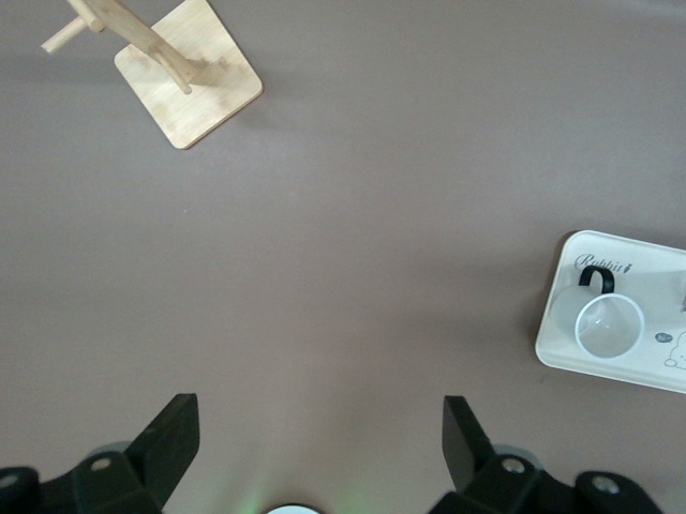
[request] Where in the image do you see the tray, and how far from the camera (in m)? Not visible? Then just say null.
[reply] x=564, y=321, 0.61 m
